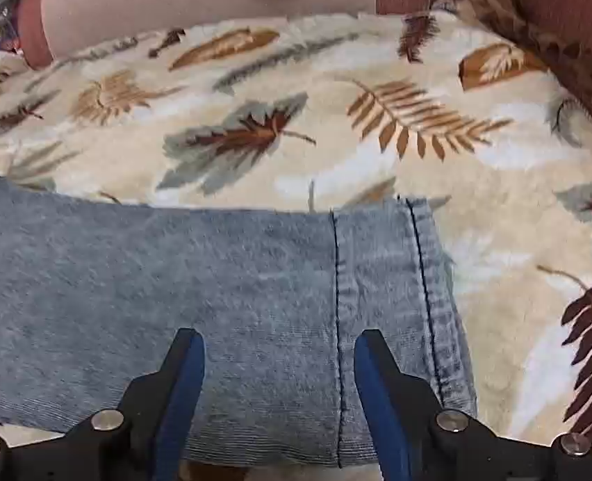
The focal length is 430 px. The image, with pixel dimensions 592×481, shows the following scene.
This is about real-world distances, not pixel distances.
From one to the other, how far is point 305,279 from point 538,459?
197mm

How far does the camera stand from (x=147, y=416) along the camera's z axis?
0.078 metres

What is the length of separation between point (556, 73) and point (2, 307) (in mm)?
645

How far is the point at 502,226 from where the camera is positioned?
0.288 metres

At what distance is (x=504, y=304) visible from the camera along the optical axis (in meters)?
0.241

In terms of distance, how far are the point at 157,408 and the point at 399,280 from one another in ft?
0.612

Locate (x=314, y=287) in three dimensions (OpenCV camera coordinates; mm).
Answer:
(11, 28, 255)

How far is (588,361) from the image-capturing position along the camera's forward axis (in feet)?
0.669

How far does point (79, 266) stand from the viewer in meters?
0.280

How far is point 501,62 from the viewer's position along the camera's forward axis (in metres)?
0.465

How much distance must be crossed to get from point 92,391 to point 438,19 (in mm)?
686

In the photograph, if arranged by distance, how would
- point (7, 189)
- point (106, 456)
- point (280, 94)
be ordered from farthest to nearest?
point (280, 94) > point (7, 189) > point (106, 456)

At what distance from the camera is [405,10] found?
2.152 ft

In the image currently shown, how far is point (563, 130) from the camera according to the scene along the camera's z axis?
14.53 inches

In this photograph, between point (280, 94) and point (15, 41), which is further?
point (15, 41)

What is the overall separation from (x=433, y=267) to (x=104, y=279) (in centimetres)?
21.3

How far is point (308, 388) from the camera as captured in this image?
210 mm

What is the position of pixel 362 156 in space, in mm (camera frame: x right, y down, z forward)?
(58, -72, 364)

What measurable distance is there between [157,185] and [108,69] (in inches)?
13.83

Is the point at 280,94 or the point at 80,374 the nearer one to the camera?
the point at 80,374

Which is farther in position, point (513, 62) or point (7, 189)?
point (513, 62)

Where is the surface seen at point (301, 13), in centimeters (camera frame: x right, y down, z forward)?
(1.4, -38.3, 65.1)

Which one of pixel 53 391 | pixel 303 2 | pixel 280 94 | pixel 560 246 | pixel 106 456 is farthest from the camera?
pixel 303 2
